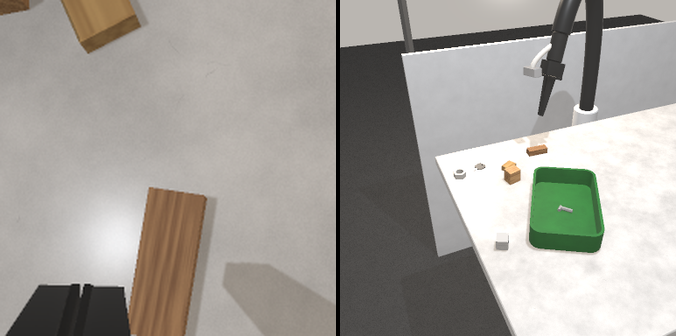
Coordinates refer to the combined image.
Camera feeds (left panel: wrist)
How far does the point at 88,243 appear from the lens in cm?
24.0

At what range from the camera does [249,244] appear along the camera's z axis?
232mm

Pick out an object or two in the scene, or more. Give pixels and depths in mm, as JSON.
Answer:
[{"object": "block", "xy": [166, 264], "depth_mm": 217}]

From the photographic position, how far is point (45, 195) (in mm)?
246

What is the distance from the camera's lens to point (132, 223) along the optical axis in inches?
9.41

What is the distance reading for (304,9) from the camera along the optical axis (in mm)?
242

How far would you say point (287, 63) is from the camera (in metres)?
0.24

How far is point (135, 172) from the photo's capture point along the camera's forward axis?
242mm

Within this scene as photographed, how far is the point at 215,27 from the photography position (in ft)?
0.81
